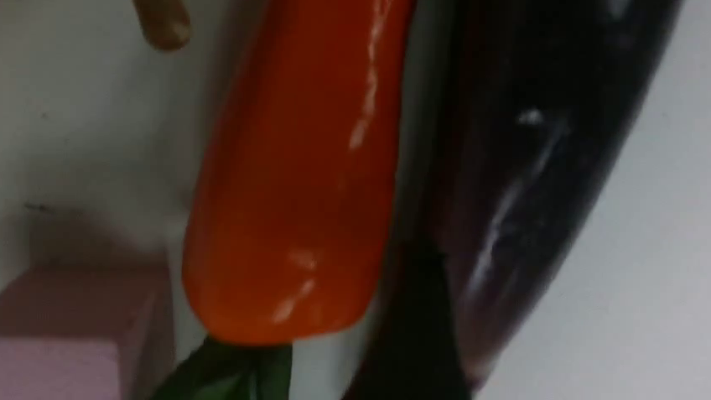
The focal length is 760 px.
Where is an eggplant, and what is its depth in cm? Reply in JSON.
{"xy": [556, 48], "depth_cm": 13.7}
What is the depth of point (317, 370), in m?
0.185
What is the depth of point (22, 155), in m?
0.183
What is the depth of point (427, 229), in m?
0.158
